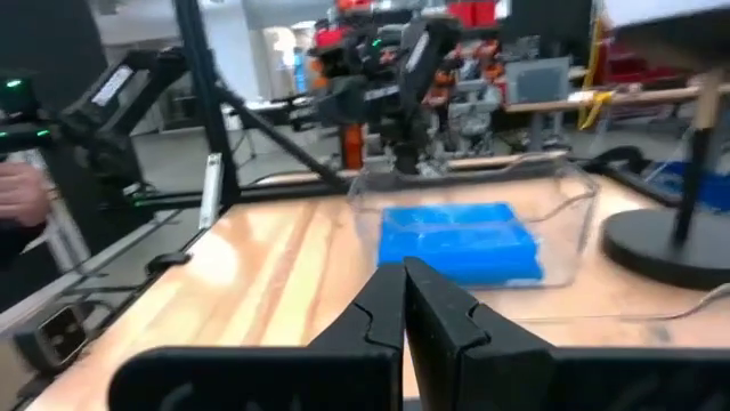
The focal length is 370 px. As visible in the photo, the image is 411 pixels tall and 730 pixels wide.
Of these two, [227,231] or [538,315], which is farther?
[227,231]

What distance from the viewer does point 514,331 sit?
0.06 m

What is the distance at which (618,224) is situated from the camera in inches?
17.77

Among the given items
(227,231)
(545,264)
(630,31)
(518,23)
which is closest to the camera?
(630,31)

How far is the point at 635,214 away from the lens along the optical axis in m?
0.47

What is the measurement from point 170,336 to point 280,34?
483.9cm

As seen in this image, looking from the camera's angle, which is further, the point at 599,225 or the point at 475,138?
the point at 475,138

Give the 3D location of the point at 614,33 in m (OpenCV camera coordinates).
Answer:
(0.240, -0.169, 0.359)

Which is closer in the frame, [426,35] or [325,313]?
[325,313]

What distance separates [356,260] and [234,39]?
490.2cm

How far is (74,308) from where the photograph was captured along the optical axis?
365 mm

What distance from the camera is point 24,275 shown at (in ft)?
6.70

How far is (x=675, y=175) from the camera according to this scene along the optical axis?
93.63 inches

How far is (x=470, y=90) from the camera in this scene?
2106 millimetres

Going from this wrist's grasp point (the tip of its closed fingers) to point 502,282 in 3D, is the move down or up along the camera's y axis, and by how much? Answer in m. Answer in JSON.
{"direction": "down", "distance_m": 0.061}

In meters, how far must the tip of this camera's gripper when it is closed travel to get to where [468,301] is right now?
0.04

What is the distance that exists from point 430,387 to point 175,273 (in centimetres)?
51.4

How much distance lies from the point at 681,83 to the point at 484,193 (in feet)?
7.56

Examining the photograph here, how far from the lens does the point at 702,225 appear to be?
0.42 m

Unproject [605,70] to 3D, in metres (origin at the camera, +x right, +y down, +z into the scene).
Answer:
(1.566, -0.902, 2.429)

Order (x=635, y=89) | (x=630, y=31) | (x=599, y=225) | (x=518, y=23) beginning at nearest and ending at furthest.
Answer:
(x=630, y=31) < (x=599, y=225) < (x=635, y=89) < (x=518, y=23)

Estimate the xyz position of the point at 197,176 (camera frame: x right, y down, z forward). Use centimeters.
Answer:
(-163.1, -29.9, 358.4)

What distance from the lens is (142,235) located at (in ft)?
9.30

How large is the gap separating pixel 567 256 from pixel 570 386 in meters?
0.46

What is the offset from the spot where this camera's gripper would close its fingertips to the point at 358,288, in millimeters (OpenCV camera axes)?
(-20, 75, 322)

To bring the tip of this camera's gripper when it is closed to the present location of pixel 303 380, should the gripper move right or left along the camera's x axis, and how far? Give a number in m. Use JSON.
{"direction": "left", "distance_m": 0.017}

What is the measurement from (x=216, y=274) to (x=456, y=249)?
1.036ft
